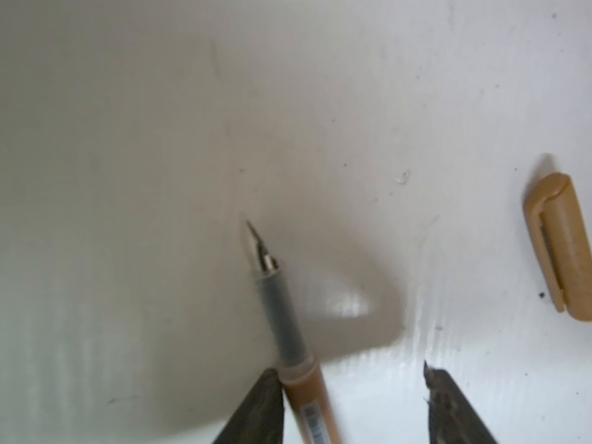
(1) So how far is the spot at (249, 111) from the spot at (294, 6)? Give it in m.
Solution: Somewhere around 0.026 m.
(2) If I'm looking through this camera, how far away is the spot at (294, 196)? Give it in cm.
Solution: That's 8.8 cm.
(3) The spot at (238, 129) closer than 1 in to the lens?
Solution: no
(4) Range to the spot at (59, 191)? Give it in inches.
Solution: I'd estimate 3.2 in.
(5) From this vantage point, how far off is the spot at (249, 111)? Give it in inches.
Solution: 3.2 in from the camera.
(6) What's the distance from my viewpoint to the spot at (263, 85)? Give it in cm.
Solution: About 8.0 cm from the camera.
